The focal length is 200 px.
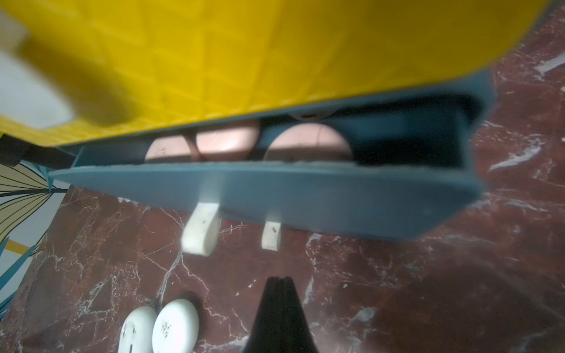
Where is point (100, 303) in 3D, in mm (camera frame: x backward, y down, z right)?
(-270, 165, -240)

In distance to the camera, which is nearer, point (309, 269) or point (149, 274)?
point (309, 269)

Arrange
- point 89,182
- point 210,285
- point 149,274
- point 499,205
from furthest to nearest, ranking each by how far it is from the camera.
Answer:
point 149,274
point 210,285
point 499,205
point 89,182

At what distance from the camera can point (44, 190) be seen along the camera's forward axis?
0.458 m

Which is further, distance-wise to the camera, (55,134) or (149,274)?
(149,274)

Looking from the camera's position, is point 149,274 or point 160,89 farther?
point 149,274

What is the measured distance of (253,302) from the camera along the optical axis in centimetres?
18.6

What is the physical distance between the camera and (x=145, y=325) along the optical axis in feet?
0.672

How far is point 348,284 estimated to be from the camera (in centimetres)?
16.0

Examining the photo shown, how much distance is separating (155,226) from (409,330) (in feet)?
0.991

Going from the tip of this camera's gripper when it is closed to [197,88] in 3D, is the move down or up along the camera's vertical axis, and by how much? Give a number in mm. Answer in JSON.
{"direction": "up", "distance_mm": 69}

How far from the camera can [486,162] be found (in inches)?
5.99

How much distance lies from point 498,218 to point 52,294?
1.889 feet

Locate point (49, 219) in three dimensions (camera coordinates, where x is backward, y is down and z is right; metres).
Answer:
(-0.446, 0.096, -0.513)

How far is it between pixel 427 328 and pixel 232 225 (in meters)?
0.183

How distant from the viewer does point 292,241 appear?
0.191 meters

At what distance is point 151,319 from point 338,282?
0.199m

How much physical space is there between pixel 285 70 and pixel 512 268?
18.9 cm

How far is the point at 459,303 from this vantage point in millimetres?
131

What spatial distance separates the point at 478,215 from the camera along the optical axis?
14.3cm

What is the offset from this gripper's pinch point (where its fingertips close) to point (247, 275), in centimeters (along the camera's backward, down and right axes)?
(-10.3, 4.4, -3.1)

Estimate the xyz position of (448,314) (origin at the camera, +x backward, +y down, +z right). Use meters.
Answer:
(-0.131, 0.087, 0.113)

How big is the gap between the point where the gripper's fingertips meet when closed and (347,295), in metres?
0.092

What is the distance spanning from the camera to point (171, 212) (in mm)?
277

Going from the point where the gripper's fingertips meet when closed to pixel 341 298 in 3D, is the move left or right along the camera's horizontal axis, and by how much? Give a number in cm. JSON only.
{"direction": "right", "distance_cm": 5.1}

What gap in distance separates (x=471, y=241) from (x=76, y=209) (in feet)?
1.951

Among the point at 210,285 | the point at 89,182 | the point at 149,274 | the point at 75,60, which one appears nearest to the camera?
the point at 75,60
